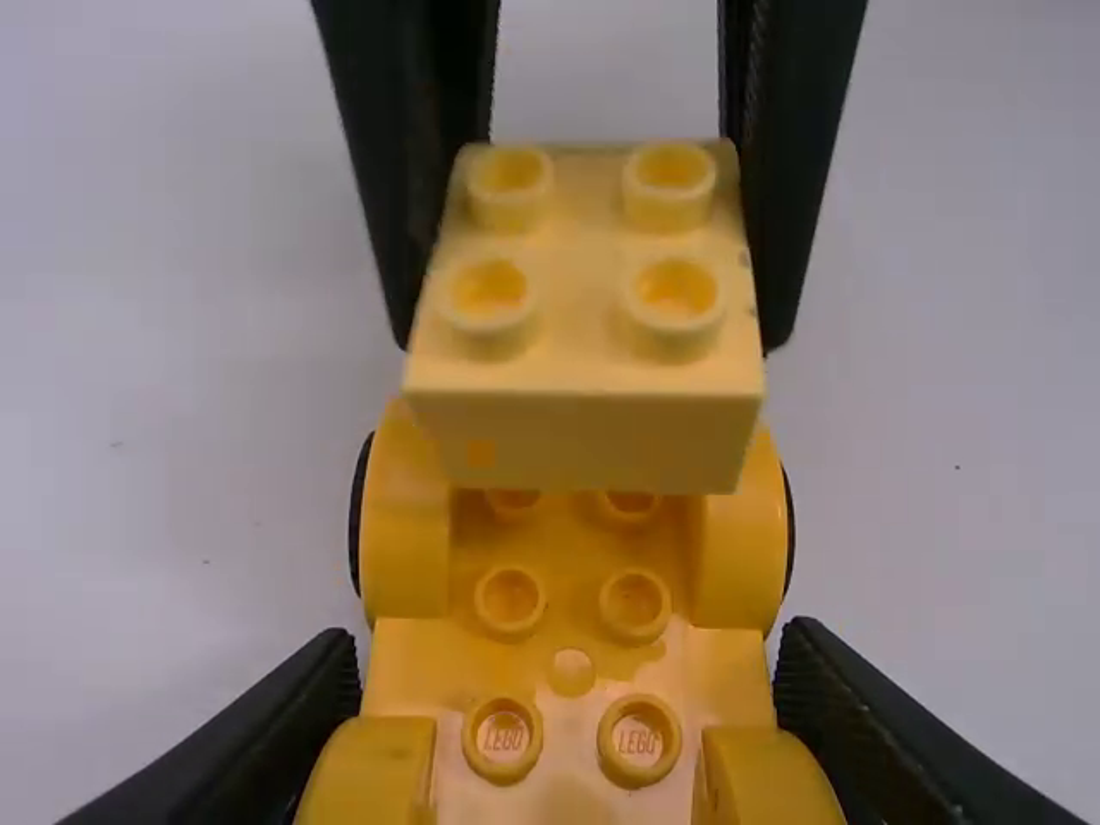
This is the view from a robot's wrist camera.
* **true width of the pale yellow block at column 585, row 329:** 32 millimeters
* **depth at the pale yellow block at column 585, row 329:** 63 millimeters
